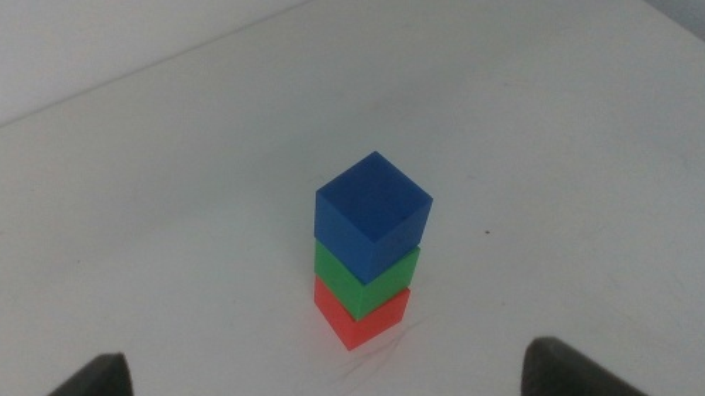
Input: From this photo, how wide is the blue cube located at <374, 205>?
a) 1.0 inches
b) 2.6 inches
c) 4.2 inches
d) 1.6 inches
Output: b) 2.6 inches
